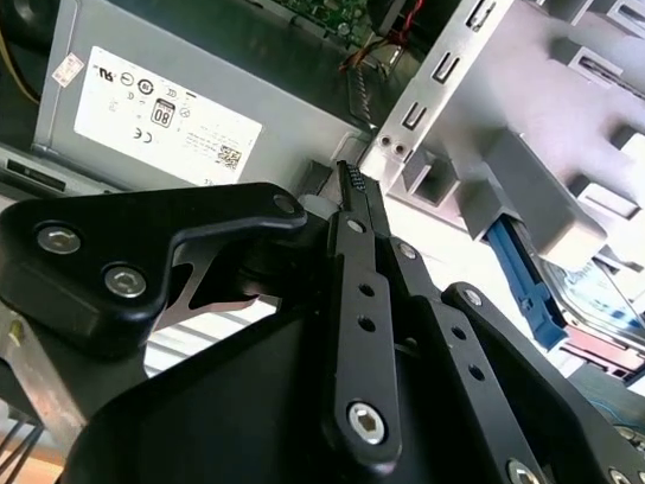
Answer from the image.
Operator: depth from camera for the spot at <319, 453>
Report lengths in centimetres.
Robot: Estimated at 6.2 centimetres.
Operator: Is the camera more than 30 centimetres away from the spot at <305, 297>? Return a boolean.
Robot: False
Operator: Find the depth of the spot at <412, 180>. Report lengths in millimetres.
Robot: Somewhere near 349 millimetres.
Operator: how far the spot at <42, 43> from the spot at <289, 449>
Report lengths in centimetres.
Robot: About 37.1 centimetres apart.
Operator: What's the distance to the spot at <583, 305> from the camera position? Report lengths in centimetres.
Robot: About 29.8 centimetres from the camera.
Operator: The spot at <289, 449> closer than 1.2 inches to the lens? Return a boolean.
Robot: False
